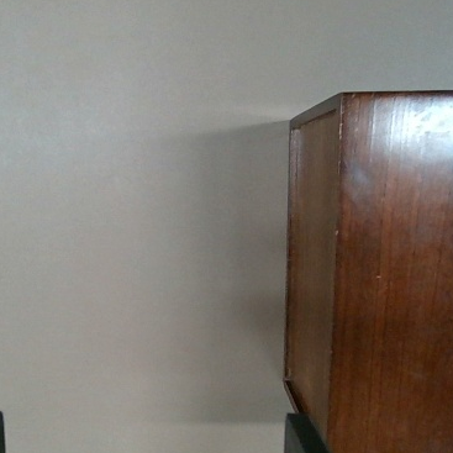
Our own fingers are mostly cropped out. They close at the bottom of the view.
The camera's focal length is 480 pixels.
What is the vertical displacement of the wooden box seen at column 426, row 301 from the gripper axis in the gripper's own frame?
0.004 m up
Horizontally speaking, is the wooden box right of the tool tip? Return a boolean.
true
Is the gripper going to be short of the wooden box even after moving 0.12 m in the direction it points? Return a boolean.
true
